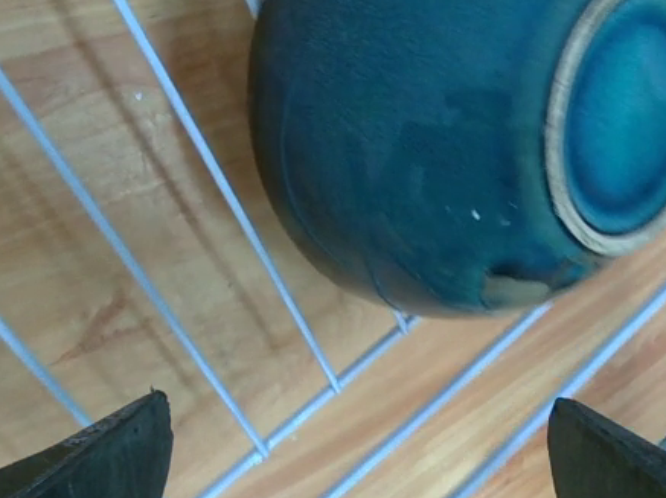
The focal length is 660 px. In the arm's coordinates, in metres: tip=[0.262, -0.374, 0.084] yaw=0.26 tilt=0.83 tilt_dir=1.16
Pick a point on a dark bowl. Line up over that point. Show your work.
Dark bowl: at (485, 99)
Where the gripper would land: (231, 339)
Error right in the picture ≈ 0.016 m
Error up in the picture ≈ 0.067 m
Picture right, in the arm's axes = (cos(yaw), sin(yaw)) = (cos(0.26), sin(0.26)) = (0.966, 0.257)
Picture up, in the arm's axes = (-sin(yaw), cos(yaw)) = (-0.257, 0.966)
Move = error right · picture right + error up · picture up = 0.016 · (0.966, 0.257) + 0.067 · (-0.257, 0.966) = (-0.002, 0.069) m
Target = tip + move = (0.262, -0.374) + (-0.002, 0.069) = (0.260, -0.305) m
Length of the move = √((-0.002)² + 0.069²) = 0.069 m
Lined up to begin with (within 0.02 m)? 0.069 ≥ 0.02, so no
